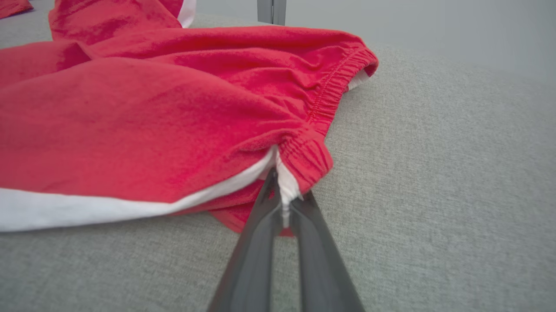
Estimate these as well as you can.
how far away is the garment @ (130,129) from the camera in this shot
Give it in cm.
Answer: 11.8
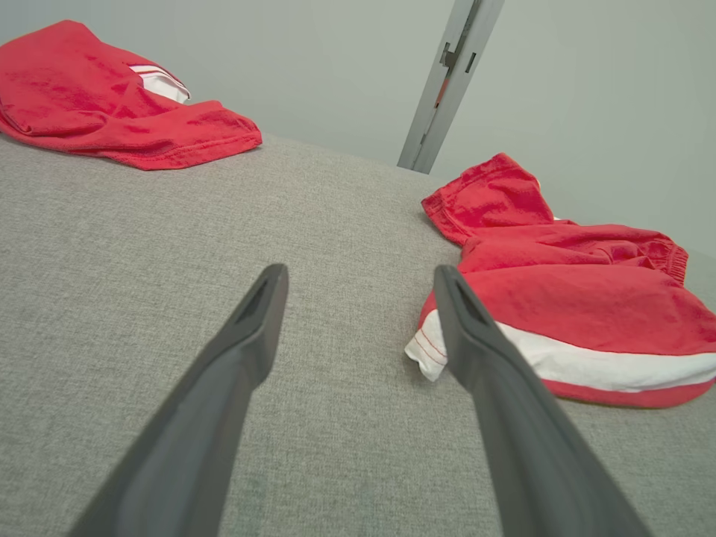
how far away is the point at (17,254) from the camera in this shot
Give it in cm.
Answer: 19.8
